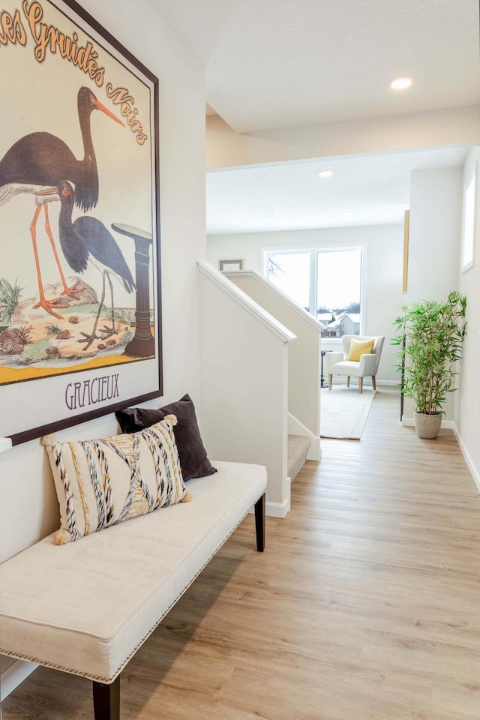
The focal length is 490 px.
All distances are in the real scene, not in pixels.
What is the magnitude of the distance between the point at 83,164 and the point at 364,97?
235 cm

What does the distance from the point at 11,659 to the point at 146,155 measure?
204 centimetres

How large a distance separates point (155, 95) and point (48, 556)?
2.04 meters

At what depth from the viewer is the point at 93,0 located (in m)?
1.90

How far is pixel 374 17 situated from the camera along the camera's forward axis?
2453mm

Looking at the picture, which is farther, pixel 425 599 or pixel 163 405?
pixel 163 405

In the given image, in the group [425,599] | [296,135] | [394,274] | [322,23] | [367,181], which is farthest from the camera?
[394,274]

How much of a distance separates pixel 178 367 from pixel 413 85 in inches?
93.7

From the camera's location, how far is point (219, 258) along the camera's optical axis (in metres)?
8.95

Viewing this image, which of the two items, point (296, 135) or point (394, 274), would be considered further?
point (394, 274)

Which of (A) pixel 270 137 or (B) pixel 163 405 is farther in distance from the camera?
(A) pixel 270 137

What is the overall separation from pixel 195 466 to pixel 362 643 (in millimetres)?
964

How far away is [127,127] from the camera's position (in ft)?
6.92

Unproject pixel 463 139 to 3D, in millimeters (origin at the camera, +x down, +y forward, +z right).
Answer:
(-1593, 3568, 1614)

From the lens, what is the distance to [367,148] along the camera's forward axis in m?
3.75

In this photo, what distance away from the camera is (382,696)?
5.07 feet

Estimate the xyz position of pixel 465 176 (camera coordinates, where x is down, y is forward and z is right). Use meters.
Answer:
(-1.71, 4.60, 2.10)

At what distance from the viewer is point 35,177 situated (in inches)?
62.2

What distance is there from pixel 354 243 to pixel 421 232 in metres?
3.22

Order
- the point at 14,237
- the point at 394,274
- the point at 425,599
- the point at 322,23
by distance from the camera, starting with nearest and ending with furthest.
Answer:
the point at 14,237 → the point at 425,599 → the point at 322,23 → the point at 394,274

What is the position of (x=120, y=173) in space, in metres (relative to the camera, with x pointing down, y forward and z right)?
(-0.78, 2.07, -0.50)

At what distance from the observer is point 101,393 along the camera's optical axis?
1994mm

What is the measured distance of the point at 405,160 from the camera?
458 cm
